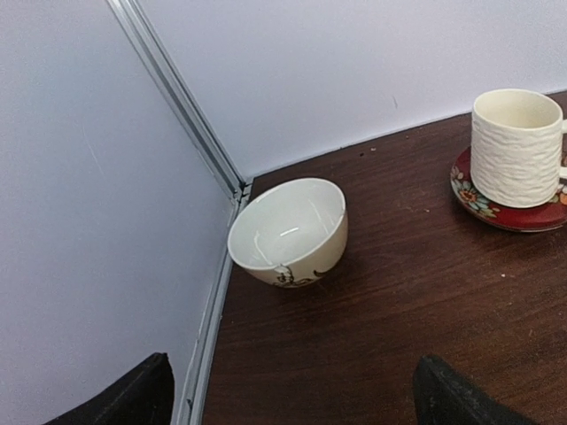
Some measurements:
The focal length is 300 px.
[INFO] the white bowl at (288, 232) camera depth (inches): 13
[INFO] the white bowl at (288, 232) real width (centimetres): 11
